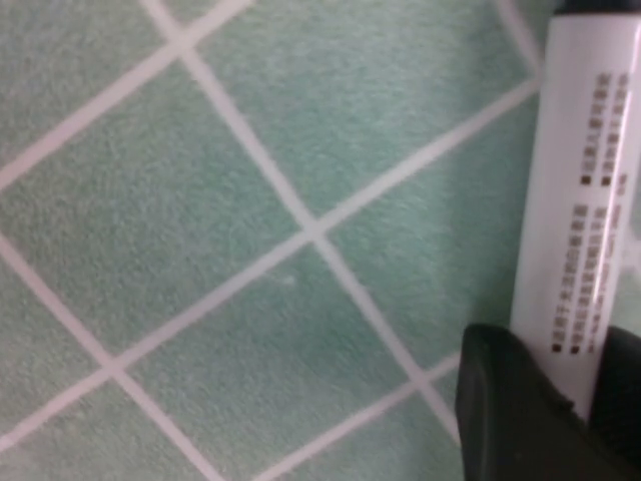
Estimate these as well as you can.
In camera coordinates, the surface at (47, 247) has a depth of 0.119 m.
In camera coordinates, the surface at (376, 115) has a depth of 0.114 m.
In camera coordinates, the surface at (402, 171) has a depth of 0.117 m.
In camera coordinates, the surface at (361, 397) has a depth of 0.130 m.
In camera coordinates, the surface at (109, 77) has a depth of 0.109 m.
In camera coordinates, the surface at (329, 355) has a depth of 0.127 m.
